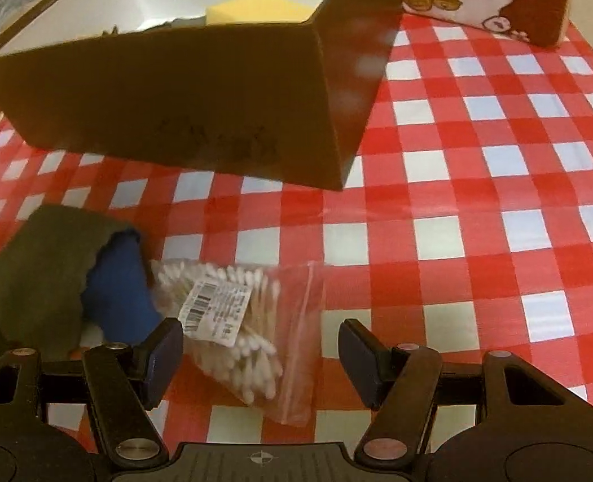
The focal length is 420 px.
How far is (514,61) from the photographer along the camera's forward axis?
0.31m

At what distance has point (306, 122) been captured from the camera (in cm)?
22.4

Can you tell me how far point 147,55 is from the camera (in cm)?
21.6

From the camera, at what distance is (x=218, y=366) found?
204 mm

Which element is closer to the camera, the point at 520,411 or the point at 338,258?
the point at 520,411

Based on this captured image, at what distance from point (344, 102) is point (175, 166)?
0.14 metres

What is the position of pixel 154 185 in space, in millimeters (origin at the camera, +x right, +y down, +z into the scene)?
(-107, -41, 305)

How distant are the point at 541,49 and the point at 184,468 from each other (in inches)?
16.31

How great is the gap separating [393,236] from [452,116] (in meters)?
0.12

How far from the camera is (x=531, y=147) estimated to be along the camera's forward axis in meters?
0.26

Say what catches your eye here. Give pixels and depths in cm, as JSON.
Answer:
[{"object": "cloths", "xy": [36, 288], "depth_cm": 23.7}, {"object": "brown box", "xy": [171, 106], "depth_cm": 25.0}, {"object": "yellow sponge", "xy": [256, 8], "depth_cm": 34.1}]

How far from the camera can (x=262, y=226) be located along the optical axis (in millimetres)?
265

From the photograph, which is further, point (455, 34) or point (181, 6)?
point (181, 6)

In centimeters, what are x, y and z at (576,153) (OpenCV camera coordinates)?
(20.1, -6.0, 24.8)

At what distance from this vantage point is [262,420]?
0.20m

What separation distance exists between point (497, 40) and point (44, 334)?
0.44 m

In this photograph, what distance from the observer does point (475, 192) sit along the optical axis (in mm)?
249

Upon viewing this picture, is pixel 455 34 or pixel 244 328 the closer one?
pixel 244 328
